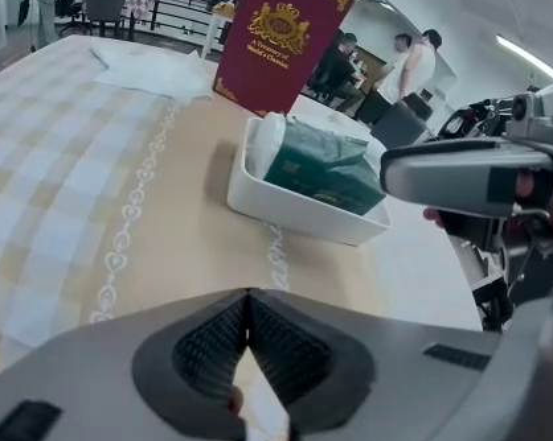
Distance of point (110, 69) relative to the holder at (289, 211) in cm? Round it.
43 cm.

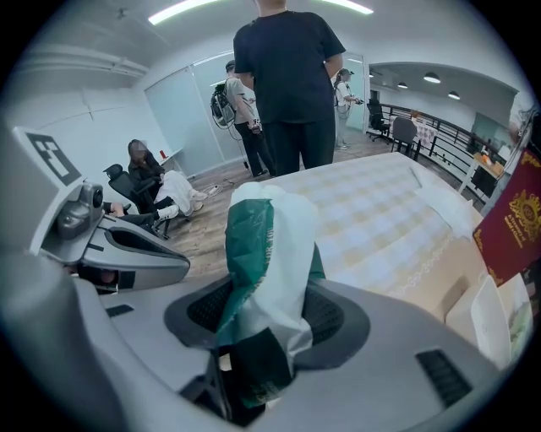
Distance of point (340, 136) relative to the tissue pack at (275, 233) in cm? Round it.
401 cm.

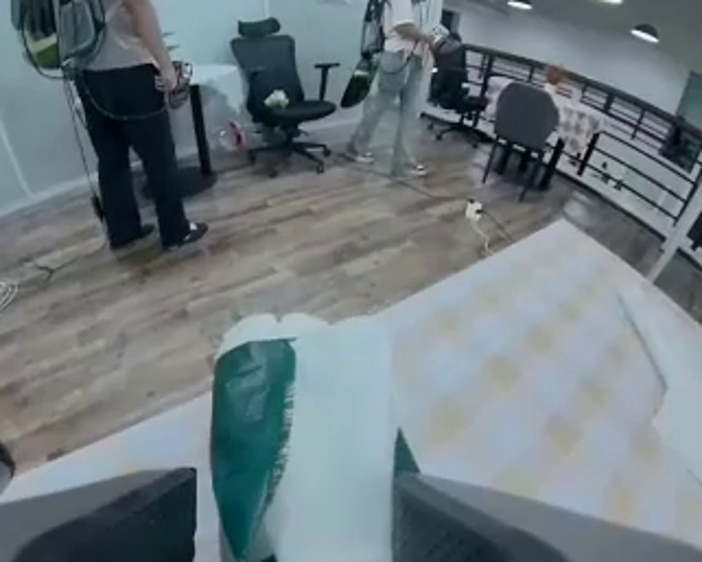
Distance of point (480, 95) relative to point (86, 38) in cm? Round it.
361 cm.

